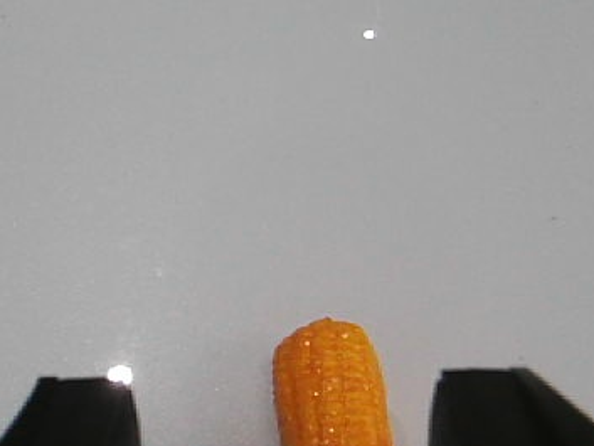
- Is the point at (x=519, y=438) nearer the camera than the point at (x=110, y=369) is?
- yes
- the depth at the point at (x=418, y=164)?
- 45.0 centimetres
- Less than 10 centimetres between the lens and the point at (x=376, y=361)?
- no
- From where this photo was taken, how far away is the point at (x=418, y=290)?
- 39.7 centimetres
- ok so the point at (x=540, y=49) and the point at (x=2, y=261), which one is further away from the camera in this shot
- the point at (x=540, y=49)
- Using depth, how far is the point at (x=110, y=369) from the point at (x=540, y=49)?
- 31.8 centimetres
